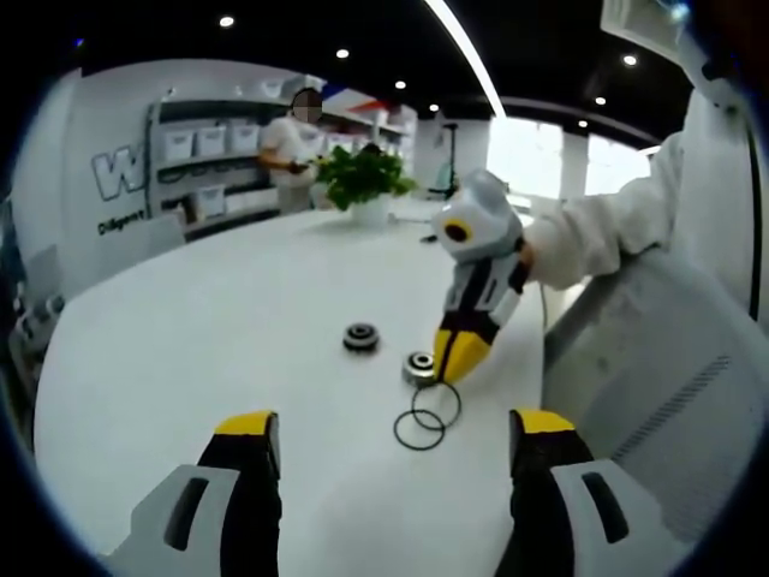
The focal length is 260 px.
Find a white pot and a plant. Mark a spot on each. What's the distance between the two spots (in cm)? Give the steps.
White pot: pixel (373, 215), depth ≈ 88.9 cm
Plant: pixel (358, 177), depth ≈ 79.5 cm
Offset across the image ≈ 12.1 cm
Depth offset = 88.9 - 79.5 = 9.4 cm
Straight-line distance = sqrt(offset across the image^2 + depth offset^2) = sqrt(12.1^2 + 9.4^2) = 15.3 cm
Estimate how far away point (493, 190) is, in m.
0.201
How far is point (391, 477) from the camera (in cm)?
15.7
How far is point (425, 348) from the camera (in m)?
0.304
